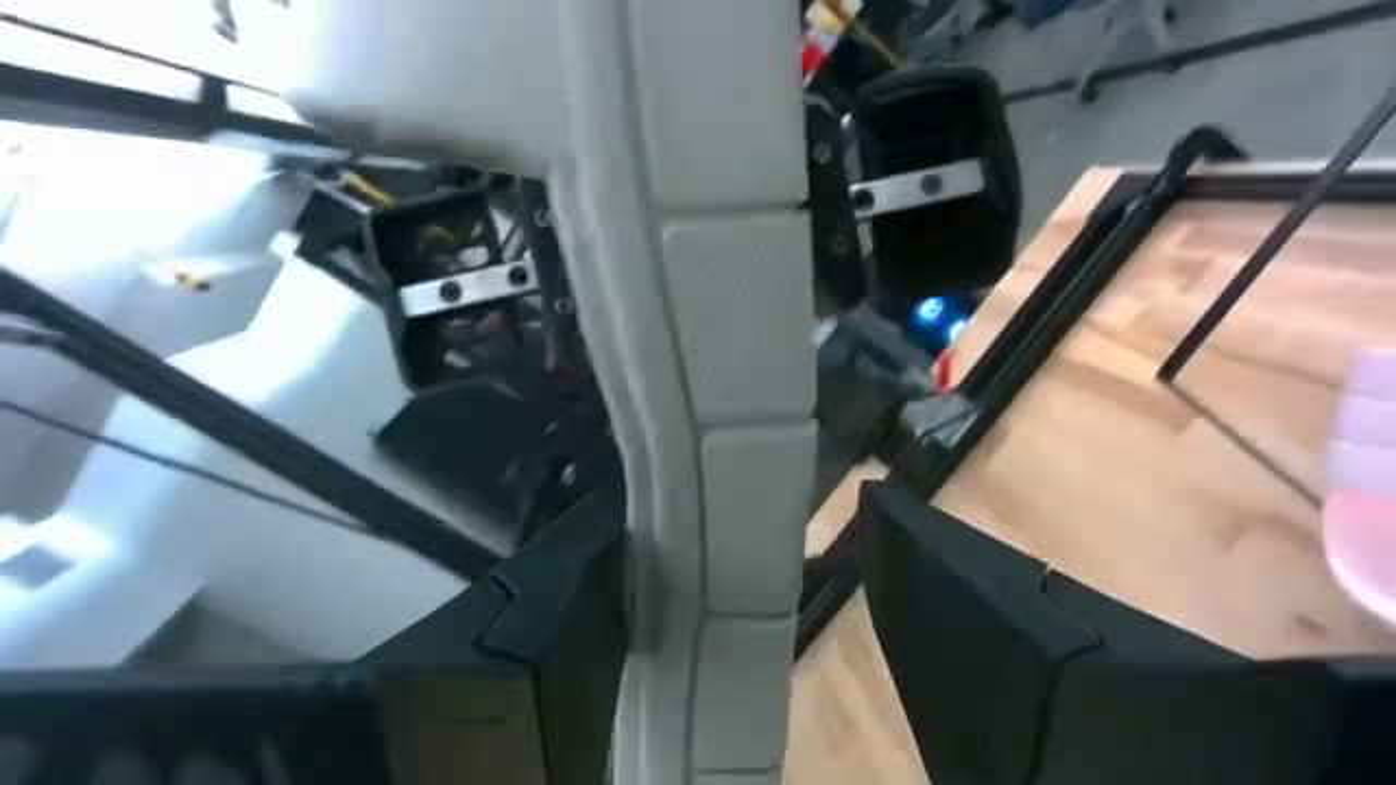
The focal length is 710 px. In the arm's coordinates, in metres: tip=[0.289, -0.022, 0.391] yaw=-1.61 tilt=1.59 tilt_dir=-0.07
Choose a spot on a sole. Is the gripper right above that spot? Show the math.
Sole: pixel (703, 524)
Spot straight below the gripper: below the image
Gap right in the image ~ 0.000 m
Gap up in the image ~ -0.015 m (measured in the arm's xy plane; from this camera angle, the point appears above the landing spot)
Image right, in the arm's axes = (cos(yaw), sin(yaw)) = (cos(-1.61), sin(-1.61)) = (-0.039, -0.999)
Image up, in the arm's axes = (-sin(yaw), cos(yaw)) = (0.999, -0.039)
Move = gap right * image right + gap up * image up = 0.000 * (-0.039, -0.999) + (-0.015) * (0.999, -0.039) = (-0.015, 0.001) m
Target = tip + move = (0.289, -0.022) + (-0.015, 0.001) = (0.274, -0.021) m
Length of the move = sqrt((-0.015)**2 + 0.001**2) = 0.015 m
Lined up (within 0.02 m)? 0.015 < 0.02, so yes
